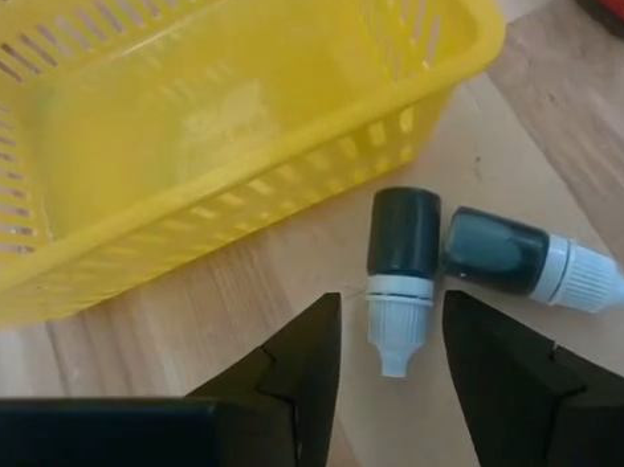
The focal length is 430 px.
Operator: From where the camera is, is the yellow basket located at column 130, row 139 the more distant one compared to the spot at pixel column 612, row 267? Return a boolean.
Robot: true
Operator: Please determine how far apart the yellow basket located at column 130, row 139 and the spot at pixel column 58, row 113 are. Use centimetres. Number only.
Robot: 3.4
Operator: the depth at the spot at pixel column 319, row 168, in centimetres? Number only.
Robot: 10.0
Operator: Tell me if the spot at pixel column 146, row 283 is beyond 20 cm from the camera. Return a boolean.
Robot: false
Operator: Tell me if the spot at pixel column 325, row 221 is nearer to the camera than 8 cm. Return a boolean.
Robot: false
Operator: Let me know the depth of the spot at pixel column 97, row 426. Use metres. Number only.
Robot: 0.037
